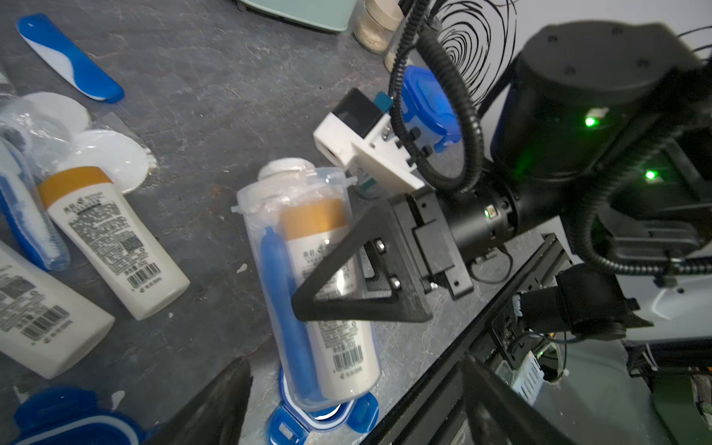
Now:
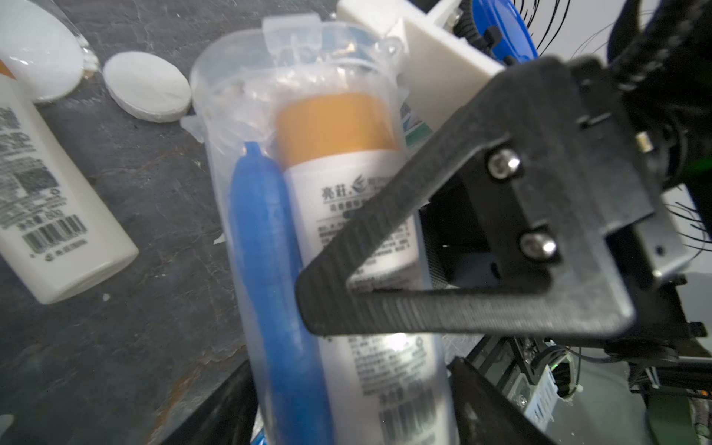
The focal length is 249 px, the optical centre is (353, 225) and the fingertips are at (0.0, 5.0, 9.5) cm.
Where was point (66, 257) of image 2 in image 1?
[151, 289]
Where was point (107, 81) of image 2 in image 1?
[161, 172]
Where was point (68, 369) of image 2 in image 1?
[152, 362]
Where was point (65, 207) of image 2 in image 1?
[148, 258]
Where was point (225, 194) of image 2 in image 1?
[258, 252]
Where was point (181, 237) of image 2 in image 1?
[214, 271]
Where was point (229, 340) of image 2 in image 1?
[252, 340]
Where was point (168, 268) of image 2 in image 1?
[208, 292]
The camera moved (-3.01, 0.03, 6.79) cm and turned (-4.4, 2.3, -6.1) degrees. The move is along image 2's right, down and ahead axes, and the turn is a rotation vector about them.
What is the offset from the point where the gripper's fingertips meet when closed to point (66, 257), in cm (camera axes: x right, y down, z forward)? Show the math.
Match in image 1: (151, 289)
Lens distortion: small
Without the rotation = (151, 289) rotated by (4.4, -2.3, 6.1) degrees = (132, 248)
Parallax in x = 132 − 66 = 66 px
Pixels from centre = 132 − 353 = -221 px
Depth = (focal length × move right − pixels from centre × move ahead) ÷ parallax = (249 × (-3.01) − (-221) × 6.79) ÷ 66 = (-749.49 − (-1500.59)) ÷ 66 = 751.1 ÷ 66 = 11.4 cm
Right of the camera = (x − centre x) × depth ÷ focal length = (66 − 353) × 11.4 ÷ 249 = -13.1 cm
Down from the camera = (y − centre y) × depth ÷ focal length = (257 − 225) × 11.4 ÷ 249 = 1.5 cm
Offset = (right, down, depth) − fingertips = (-13.1, 1.5, 11.4) − (0.0, 5.0, 9.5) = (-13.1, -3.5, 1.9) cm
Between the fingers? no
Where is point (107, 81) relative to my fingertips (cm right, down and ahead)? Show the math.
Match in image 1: (161, 172)
Lens distortion: small, but non-square pixels can throw off triangulation
Estimated depth ≈ 15.6 cm
Right of the camera ≈ -15.5 cm
Down from the camera ≈ -8.5 cm
Offset = (right, down, depth) − fingertips = (-15.5, -8.5, 15.6) − (0.0, 5.0, 9.5) = (-15.5, -13.5, 6.1) cm
Between the fingers? no
